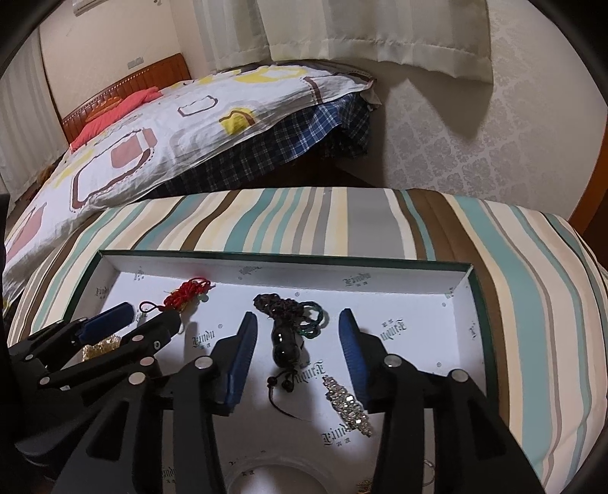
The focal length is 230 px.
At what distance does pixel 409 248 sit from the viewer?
0.573 feet

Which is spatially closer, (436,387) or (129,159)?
(436,387)

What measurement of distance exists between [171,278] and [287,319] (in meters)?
0.12

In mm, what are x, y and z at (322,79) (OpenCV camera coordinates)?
(76, -525, 524)

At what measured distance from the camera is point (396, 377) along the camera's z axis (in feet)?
0.22

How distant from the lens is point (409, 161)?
0.69 m

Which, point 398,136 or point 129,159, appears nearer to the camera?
point 129,159

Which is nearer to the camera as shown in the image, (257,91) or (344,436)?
(344,436)

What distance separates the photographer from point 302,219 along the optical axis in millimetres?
218

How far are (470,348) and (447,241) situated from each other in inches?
4.16

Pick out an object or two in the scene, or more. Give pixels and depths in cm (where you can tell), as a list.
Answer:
- curtain (380, 34)
- braided cord (285, 342)
- rhinestone strip (348, 402): 11.5 cm

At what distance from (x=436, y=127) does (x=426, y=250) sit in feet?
1.98

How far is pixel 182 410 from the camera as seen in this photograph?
52 mm

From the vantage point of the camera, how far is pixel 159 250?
0.17m

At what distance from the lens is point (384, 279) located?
144 mm

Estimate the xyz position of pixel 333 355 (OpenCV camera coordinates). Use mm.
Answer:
(23, 59, 135)

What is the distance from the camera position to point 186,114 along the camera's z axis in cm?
48.4

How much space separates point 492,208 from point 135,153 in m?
0.71
